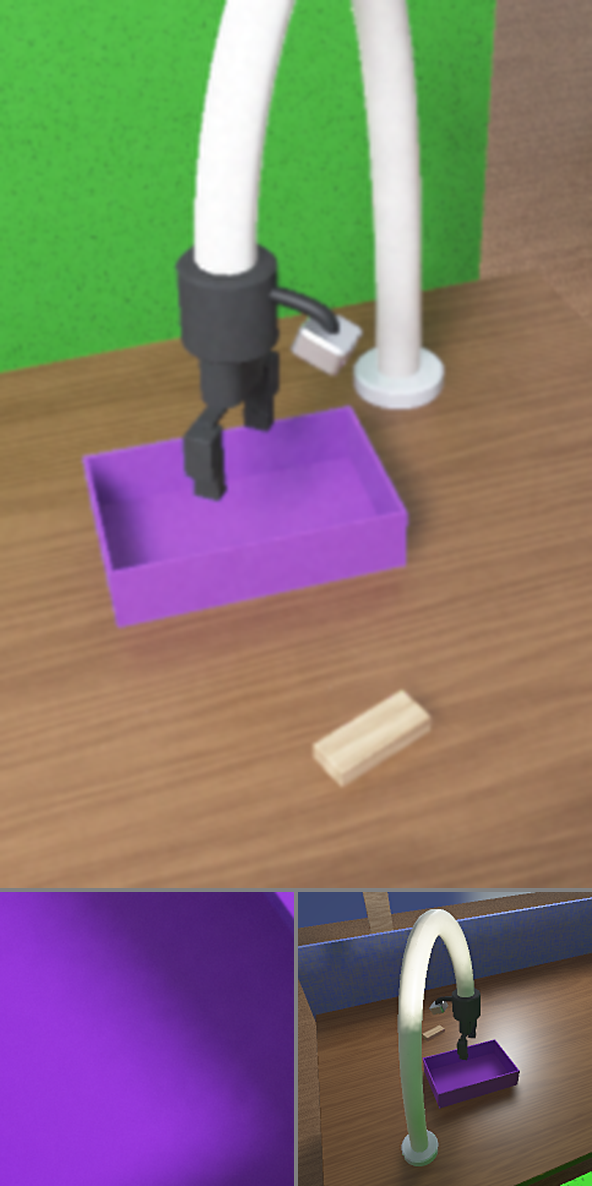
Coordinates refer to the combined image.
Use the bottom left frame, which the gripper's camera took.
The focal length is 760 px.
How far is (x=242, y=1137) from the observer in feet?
0.85

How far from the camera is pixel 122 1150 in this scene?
25.9cm

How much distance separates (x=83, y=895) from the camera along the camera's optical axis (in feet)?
0.72

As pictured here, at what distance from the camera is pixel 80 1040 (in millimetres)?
240

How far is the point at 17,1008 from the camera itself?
0.23 metres

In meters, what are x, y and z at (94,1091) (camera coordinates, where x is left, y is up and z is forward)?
(0.017, -0.017, 0.248)

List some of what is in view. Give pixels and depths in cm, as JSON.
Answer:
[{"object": "bin", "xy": [11, 998], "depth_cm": 23.2}]

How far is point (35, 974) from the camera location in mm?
229

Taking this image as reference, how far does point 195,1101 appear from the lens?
9.96 inches

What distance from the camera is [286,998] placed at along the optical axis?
0.24 metres

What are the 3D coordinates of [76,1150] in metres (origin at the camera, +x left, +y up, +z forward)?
(0.024, -0.038, 0.257)
